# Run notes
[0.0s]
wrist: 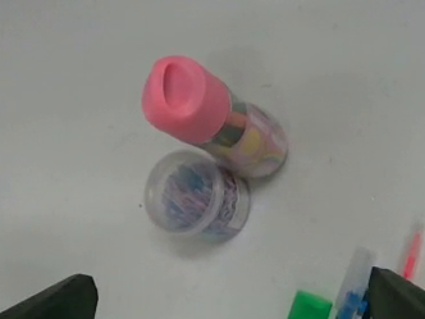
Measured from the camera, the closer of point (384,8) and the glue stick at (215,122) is the glue stick at (215,122).
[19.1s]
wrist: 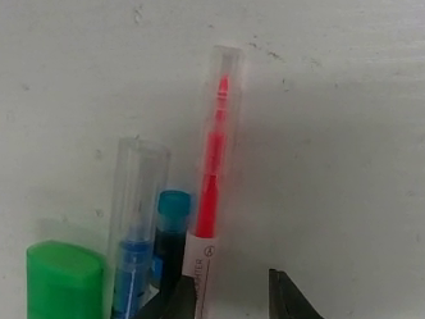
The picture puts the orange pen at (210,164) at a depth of 14.8 centimeters.
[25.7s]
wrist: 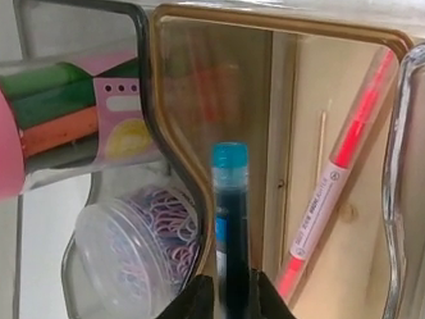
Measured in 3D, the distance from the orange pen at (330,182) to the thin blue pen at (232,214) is 8.5 centimeters.
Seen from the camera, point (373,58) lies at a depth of 17.9 centimeters.
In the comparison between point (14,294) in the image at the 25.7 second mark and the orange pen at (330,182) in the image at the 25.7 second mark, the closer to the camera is the orange pen at (330,182) in the image at the 25.7 second mark.
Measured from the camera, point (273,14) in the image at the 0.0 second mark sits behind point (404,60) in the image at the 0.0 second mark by 6.4 centimeters.
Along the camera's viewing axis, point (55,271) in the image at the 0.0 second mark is 45.4 centimeters out.
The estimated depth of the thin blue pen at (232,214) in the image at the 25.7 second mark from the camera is 12.9 centimeters.
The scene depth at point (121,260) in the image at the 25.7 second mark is 21.9 centimeters.
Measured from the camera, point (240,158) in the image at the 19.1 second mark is 14.5 centimeters away.
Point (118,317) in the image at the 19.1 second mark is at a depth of 16.3 centimeters.
